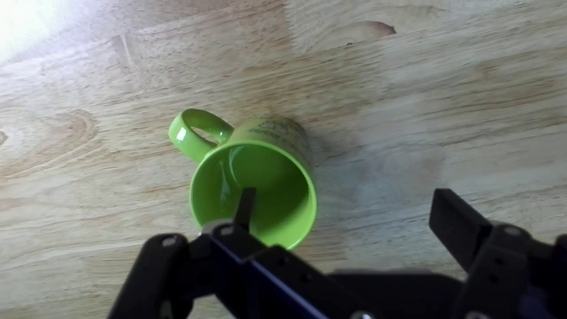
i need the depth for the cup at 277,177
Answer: That's 30.5 centimeters.
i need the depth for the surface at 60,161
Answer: That's 32.0 centimeters.
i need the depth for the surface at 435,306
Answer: That's 8.4 centimeters.
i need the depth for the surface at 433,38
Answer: That's 26.2 centimeters.
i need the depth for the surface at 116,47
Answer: That's 28.2 centimeters.
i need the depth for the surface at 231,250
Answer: That's 10.4 centimeters.
